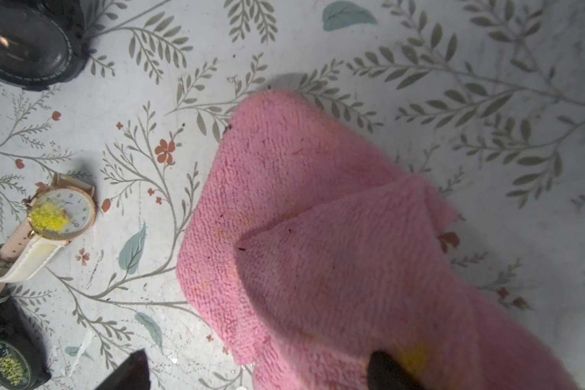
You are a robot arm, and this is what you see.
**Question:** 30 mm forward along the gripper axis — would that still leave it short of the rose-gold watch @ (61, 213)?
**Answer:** Yes

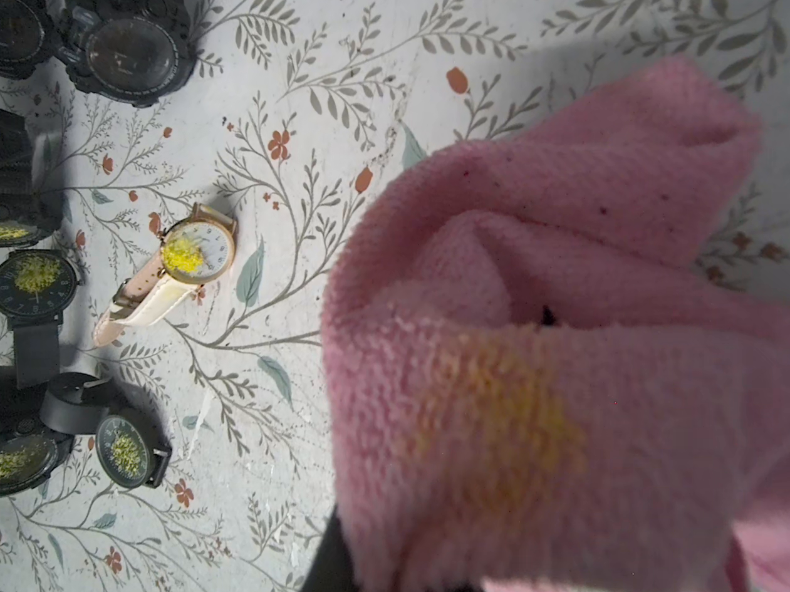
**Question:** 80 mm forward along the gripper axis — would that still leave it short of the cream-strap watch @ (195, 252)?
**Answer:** Yes

